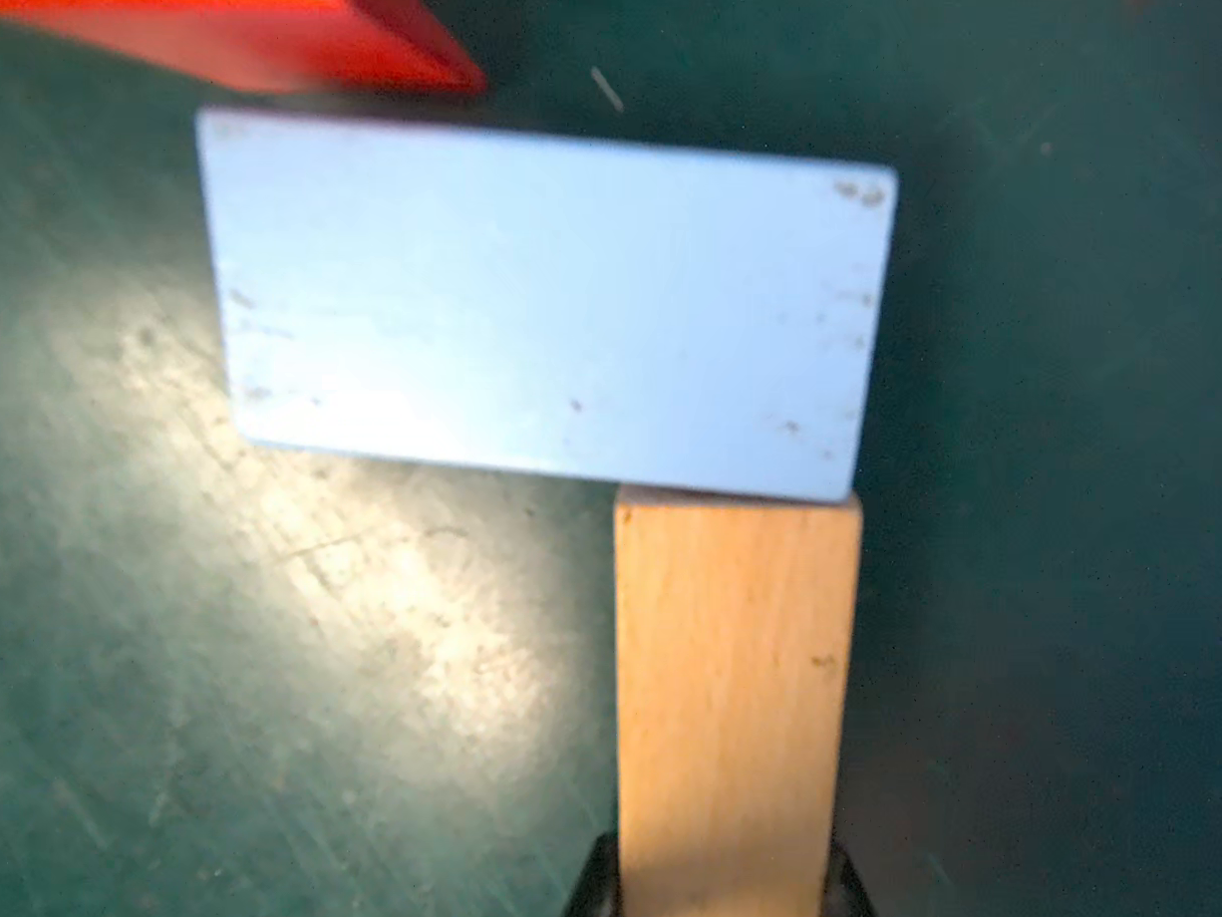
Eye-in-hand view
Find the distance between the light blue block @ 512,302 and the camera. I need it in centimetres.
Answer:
Roughly 6.2 cm from the viewpoint.
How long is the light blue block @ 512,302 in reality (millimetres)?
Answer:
I'd say 61 mm.
